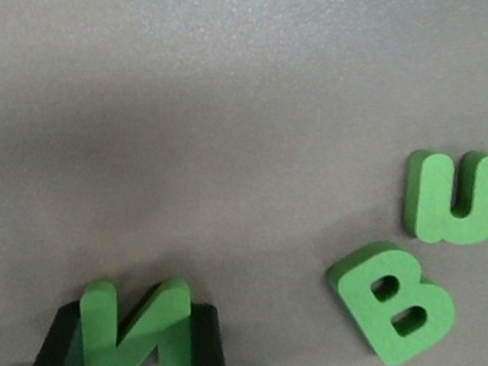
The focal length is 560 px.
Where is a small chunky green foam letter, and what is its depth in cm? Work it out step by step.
Pixel: (404, 314)
Endpoints: (362, 247), (428, 348)
Size in the image = sqrt((428 - 362)^2 + (348 - 247)^2) = 121 px
Physical size: about 3.3 cm
Distance from the camera = focal length * physical size / size in the image = 560 * 3.3 / 121 = 15.3 cm
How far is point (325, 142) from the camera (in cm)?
14.9
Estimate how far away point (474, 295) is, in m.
0.157
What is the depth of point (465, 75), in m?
0.147
